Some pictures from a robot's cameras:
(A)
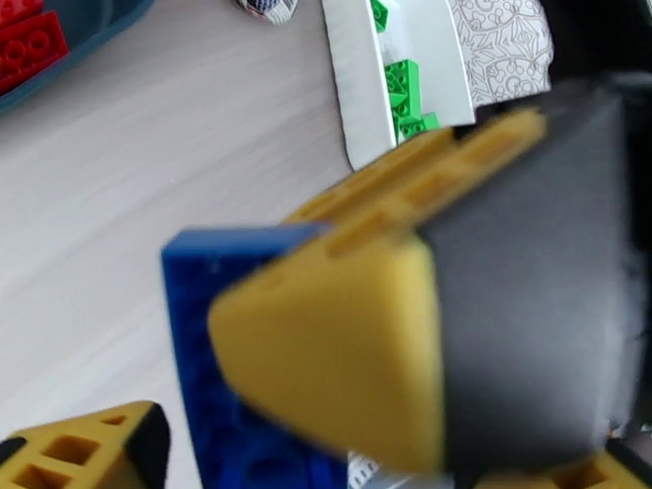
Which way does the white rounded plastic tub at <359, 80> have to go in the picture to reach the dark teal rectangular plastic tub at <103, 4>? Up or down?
Up
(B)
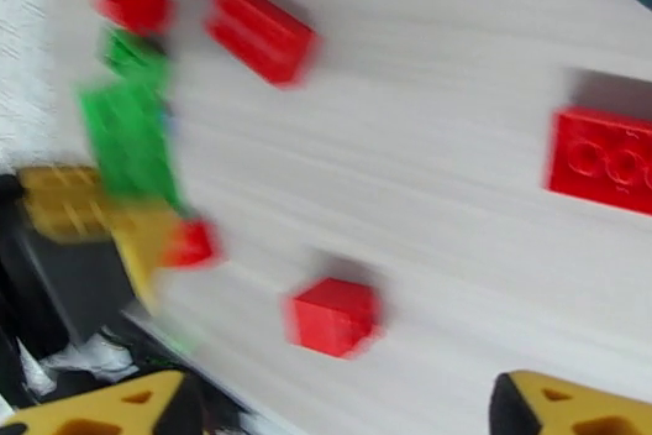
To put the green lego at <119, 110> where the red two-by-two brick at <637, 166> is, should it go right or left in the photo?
Right
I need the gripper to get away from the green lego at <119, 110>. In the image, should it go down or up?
Down
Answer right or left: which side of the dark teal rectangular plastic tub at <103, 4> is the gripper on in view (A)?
Right
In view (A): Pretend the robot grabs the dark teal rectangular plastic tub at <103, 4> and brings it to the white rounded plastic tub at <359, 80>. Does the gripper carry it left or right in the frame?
Right
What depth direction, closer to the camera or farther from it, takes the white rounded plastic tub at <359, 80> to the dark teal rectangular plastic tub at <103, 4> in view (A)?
Closer
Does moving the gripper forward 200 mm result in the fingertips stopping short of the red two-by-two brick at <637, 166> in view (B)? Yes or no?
No
